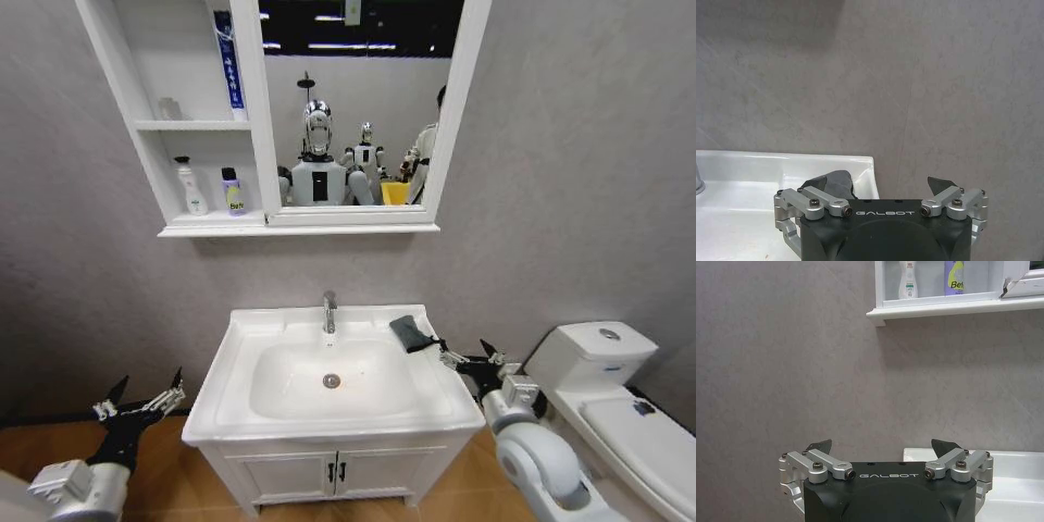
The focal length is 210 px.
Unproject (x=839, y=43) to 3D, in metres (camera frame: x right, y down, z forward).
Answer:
(-0.058, -0.192, 0.454)

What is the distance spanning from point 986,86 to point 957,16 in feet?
0.606

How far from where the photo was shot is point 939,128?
55.3 centimetres

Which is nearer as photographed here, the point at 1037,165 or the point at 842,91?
the point at 842,91

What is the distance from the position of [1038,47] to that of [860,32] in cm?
43.4

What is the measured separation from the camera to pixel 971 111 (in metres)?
0.545

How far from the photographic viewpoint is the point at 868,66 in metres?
0.479

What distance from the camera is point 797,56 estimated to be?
453mm

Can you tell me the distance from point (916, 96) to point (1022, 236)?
64.6 centimetres

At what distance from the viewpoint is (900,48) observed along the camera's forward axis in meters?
0.473

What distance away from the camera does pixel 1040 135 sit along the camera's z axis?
590 mm

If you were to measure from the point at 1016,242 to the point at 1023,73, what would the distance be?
1.926 feet

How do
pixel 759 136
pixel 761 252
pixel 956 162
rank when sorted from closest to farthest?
pixel 761 252, pixel 759 136, pixel 956 162

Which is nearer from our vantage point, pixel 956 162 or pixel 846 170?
pixel 846 170

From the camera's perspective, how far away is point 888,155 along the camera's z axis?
0.563m

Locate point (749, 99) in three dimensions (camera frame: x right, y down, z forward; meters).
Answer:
(-0.263, -0.073, 0.471)

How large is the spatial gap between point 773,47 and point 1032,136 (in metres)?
0.707

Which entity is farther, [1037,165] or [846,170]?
[1037,165]

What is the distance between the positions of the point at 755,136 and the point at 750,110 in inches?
2.52

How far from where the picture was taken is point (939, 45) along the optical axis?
48.1 cm

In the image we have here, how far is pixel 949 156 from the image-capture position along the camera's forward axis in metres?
0.585

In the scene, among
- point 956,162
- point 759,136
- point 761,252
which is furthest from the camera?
point 956,162

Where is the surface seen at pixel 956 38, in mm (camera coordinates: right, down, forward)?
(206, -215, 479)
